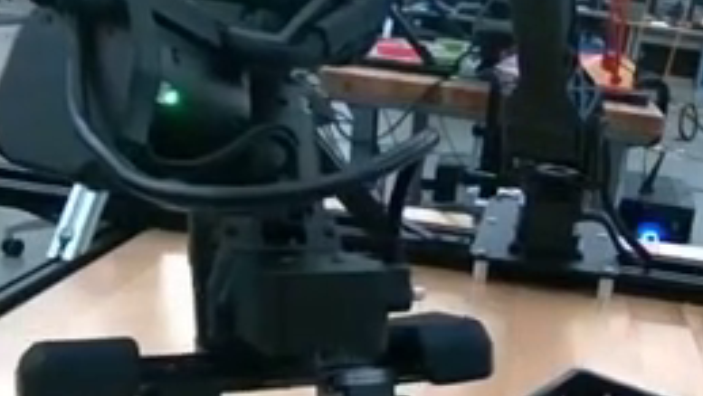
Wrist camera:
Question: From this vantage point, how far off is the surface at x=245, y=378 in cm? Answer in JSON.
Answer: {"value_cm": 34.1}

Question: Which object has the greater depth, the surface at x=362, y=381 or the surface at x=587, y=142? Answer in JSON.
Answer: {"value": "surface at x=587, y=142"}

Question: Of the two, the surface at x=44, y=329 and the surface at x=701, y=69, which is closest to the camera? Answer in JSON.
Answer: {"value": "surface at x=44, y=329"}

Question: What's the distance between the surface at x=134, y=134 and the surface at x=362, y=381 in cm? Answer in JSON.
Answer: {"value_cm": 12.3}

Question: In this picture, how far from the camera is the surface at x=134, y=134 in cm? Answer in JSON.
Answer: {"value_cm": 30.8}

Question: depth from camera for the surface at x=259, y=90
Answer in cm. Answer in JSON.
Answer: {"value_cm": 33.9}

